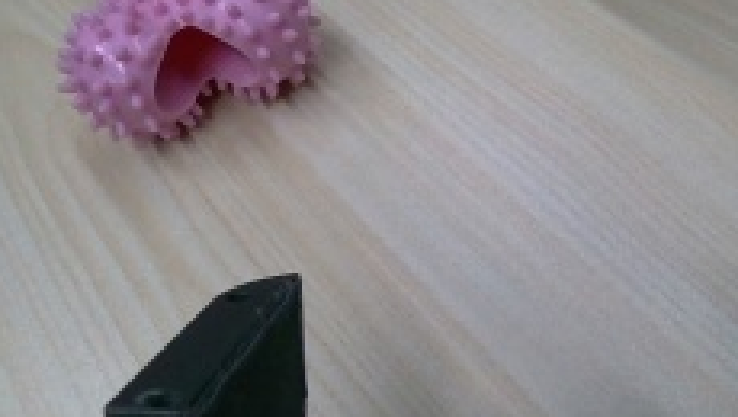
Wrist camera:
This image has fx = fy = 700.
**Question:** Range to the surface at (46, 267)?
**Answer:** That's 6.7 in.

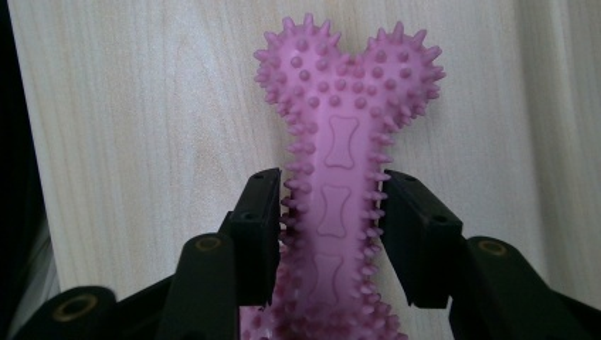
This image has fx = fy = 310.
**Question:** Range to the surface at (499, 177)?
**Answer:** That's 4.6 in.

